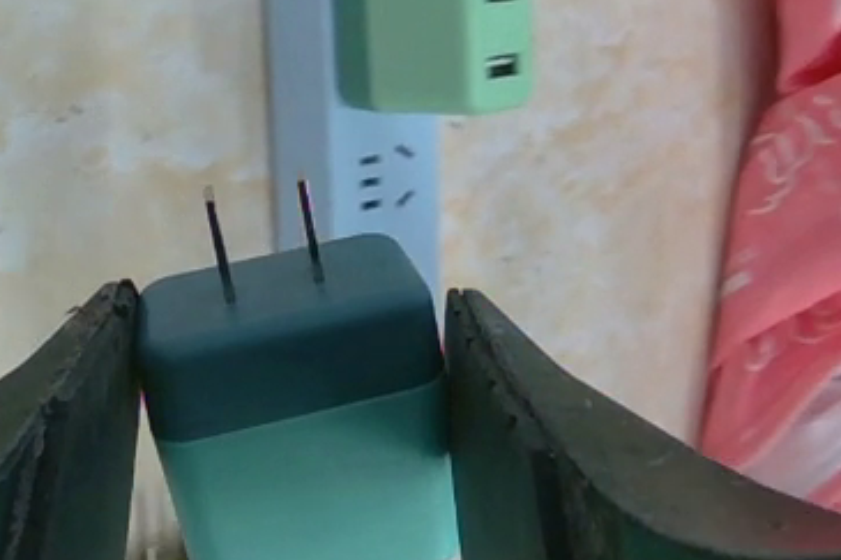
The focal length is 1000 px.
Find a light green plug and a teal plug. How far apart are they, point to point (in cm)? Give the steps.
Light green plug: at (432, 1), depth ≈ 23.6 cm
Teal plug: at (289, 353), depth ≈ 12.9 cm
Difference in the image plane ≈ 7.3 cm
Depth difference = 23.6 - 12.9 = 10.7 cm
Distance = √(difference in the image plane² + depth difference²) = √(7.3² + 10.7²) = 13.0 cm
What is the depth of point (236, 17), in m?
0.277
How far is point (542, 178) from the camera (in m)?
0.384
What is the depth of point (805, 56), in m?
0.451
